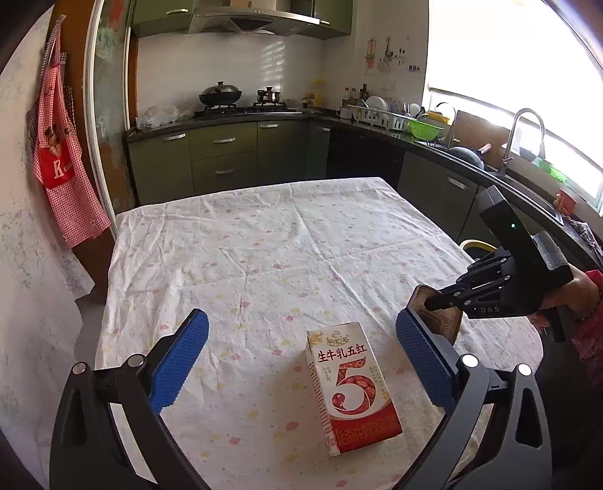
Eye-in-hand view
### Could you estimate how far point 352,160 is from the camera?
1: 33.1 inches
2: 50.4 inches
2

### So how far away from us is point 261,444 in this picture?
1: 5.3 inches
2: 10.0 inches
1

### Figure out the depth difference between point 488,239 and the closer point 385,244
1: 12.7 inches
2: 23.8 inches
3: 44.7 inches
1

